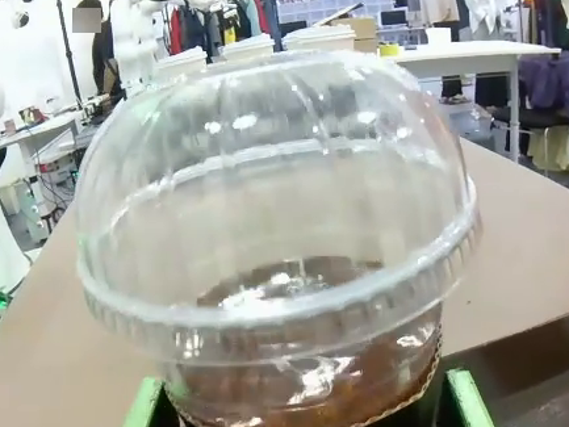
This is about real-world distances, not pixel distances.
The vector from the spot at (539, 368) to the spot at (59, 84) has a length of 2.8 metres.
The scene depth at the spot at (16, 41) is 2.3 metres.
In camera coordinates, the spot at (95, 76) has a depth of 2.6 metres.
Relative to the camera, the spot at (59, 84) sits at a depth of 2.4 metres.
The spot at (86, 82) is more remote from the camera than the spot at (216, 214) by 2.5 metres.
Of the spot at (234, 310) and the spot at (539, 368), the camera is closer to the spot at (234, 310).
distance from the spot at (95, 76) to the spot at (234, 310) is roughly 2.9 metres
